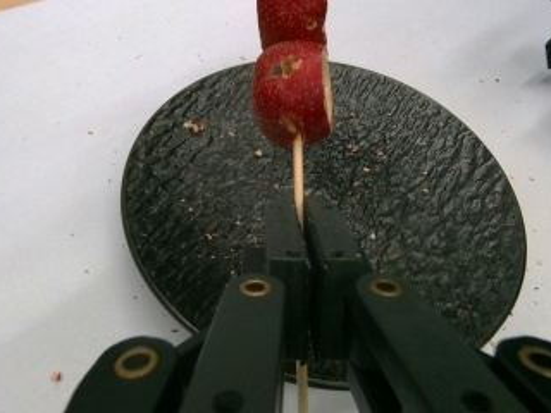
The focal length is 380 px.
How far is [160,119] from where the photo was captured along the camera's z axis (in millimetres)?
212

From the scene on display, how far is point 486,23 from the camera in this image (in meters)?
0.367

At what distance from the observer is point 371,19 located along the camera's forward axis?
0.349m

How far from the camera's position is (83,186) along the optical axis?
0.206 metres

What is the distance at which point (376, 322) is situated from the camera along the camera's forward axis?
0.063m

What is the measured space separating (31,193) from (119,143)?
2.23 inches

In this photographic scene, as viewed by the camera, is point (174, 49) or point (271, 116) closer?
point (271, 116)

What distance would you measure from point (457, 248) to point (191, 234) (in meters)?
0.134

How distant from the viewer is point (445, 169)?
224mm

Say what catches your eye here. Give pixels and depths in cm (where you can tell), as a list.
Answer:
- wooden skewer [297,176]
- red fruit slice [291,93]: 10.1 cm

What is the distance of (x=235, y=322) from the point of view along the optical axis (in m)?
0.061

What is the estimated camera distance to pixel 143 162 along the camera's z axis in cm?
19.3

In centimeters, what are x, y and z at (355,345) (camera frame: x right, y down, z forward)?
(1.6, 2.8, 7.5)

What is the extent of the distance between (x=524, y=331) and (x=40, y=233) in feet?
0.813

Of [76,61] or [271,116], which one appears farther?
[76,61]

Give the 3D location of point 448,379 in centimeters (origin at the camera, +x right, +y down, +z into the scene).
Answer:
(2.3, 2.3, 5.1)

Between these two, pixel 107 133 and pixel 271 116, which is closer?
pixel 271 116
